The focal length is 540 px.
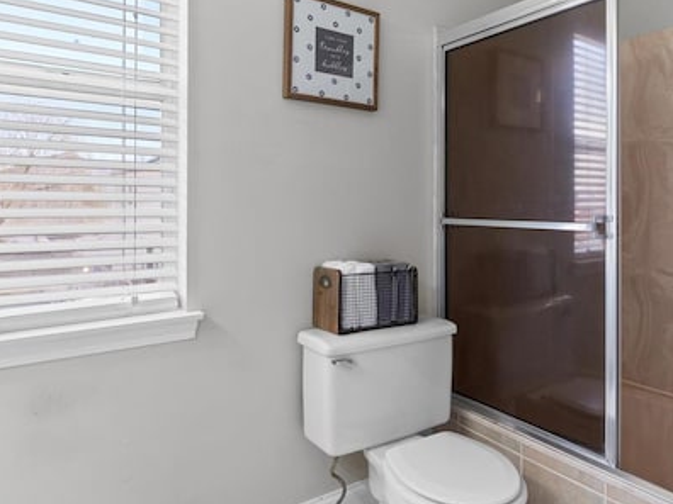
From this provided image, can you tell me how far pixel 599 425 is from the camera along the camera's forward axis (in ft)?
5.50

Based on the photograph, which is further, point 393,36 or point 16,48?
point 393,36

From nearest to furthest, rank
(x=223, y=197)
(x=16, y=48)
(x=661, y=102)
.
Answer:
(x=16, y=48)
(x=223, y=197)
(x=661, y=102)

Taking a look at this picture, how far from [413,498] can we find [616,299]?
0.84 meters

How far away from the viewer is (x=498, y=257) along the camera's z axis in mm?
2035

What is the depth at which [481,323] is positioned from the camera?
215 cm

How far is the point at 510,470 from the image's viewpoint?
1606 mm

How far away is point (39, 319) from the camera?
1555 mm

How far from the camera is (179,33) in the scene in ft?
5.53

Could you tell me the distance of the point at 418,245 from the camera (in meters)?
2.22

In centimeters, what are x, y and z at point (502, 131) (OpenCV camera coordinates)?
(63, -46, 195)

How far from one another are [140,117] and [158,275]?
18.9 inches

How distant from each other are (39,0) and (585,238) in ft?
5.70

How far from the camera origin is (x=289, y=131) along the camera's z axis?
186 centimetres

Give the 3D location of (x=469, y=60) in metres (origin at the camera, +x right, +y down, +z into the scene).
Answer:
(0.54, -0.77, 2.07)

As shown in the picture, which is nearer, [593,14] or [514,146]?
[593,14]

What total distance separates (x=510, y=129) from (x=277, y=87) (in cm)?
86

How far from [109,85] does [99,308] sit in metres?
0.64

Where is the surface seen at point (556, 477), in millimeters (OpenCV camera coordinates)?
(727, 741, 1755)

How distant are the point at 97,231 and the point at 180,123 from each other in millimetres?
405

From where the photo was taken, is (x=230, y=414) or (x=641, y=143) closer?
(x=230, y=414)

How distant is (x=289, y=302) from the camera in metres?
1.92

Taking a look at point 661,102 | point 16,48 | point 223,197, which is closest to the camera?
point 16,48
